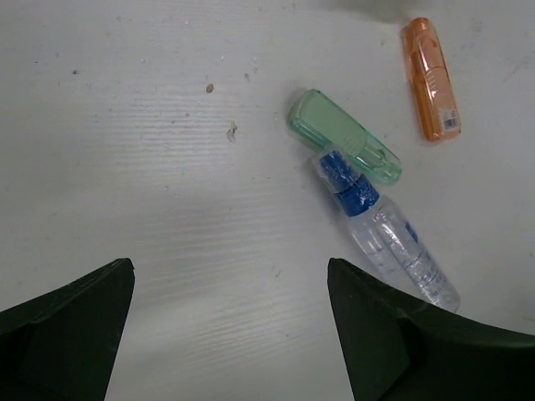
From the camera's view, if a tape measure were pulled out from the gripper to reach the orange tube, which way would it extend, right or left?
right

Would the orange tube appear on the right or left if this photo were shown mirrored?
left

